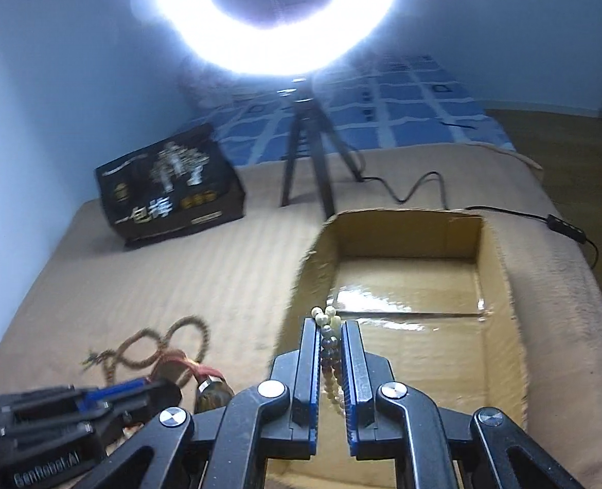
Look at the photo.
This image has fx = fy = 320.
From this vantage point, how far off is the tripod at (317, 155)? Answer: approximately 384 mm
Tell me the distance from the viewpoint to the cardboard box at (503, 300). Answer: approximately 220 mm
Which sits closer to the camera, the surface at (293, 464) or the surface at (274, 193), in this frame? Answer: the surface at (293, 464)
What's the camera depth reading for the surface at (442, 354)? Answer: approximately 250 mm
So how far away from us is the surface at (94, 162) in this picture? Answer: approximately 733 mm
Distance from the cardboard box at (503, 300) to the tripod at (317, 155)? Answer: approximately 270 mm
